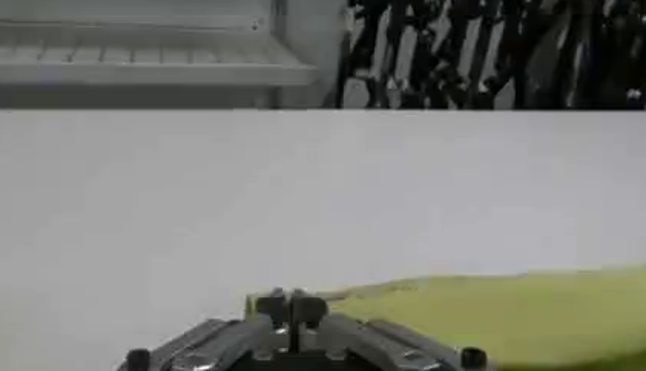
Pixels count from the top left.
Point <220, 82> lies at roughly 959 mm from the camera.
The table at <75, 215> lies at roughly 323 mm from the camera.
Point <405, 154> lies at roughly 498 mm from the camera.
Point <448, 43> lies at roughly 1268 mm from the camera.
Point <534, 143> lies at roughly 570 mm from the camera.
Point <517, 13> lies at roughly 1371 mm from the camera.
